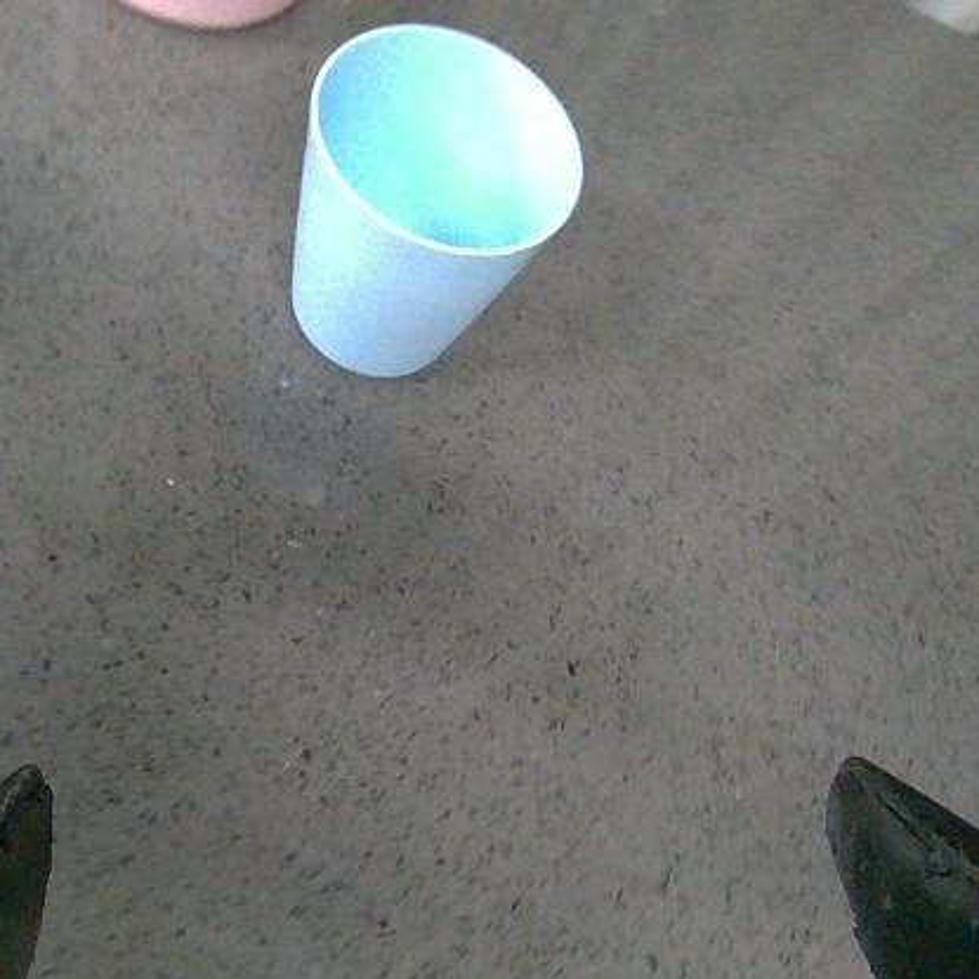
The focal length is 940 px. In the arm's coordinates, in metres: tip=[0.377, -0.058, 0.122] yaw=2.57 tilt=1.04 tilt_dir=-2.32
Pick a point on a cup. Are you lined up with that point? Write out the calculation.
Cup: at (444, 163)
Where the gripper would land, going straight down: (196, 953)
Offset right in the picture ≈ 0.044 m
Offset up in the picture ≈ 0.223 m
Picture right, in the arm's axes = (cos(yaw), sin(yaw)) = (cos(2.57), sin(2.57)) = (-0.841, 0.541)
Picture up, in the arm's axes = (-sin(yaw), cos(yaw)) = (-0.541, -0.841)
Move = offset right × picture right + offset up × picture up = 0.044 × (-0.841, 0.541) + 0.223 × (-0.541, -0.841) = (-0.158, -0.164) m
New position = tip + move = (0.377, -0.058) + (-0.158, -0.164) = (0.219, -0.222) m
Distance to move = √((-0.158)² + (-0.164)²) = 0.228 m
Lined up (within 0.02 m)? 0.228 ≥ 0.02, so no
